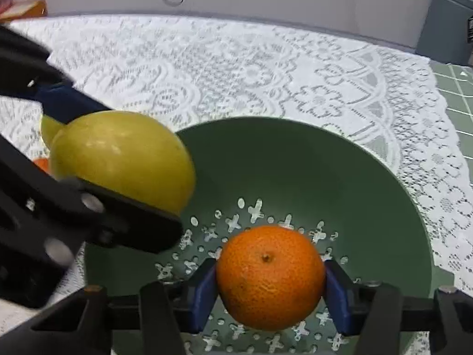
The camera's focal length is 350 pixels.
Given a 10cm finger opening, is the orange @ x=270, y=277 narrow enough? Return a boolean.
True
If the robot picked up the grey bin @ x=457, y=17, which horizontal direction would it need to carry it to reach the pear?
Left.
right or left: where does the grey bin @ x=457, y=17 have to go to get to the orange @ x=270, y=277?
Left.
